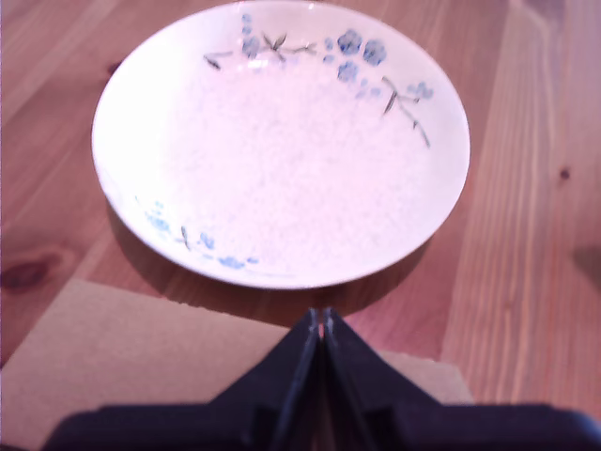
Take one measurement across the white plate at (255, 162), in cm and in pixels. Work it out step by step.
Actual span ≈ 19.1 cm
Edges: (93, 144), (469, 144)
Span in the image = 469 - 93 = 376 px
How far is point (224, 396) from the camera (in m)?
0.08
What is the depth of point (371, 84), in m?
0.28
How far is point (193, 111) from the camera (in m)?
0.26
